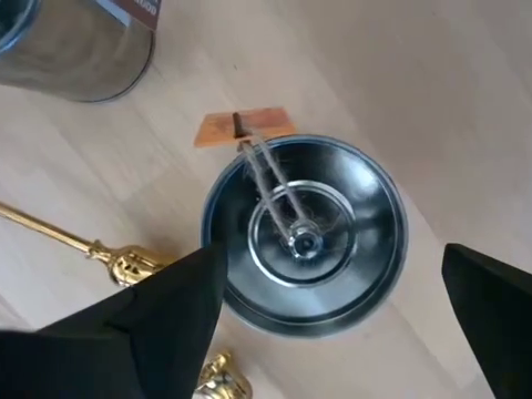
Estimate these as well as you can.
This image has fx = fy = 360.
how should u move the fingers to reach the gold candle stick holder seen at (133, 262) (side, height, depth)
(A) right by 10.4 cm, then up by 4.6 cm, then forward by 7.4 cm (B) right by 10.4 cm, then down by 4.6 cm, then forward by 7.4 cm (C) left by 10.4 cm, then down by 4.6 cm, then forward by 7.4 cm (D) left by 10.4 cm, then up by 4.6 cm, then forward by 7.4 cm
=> (C)
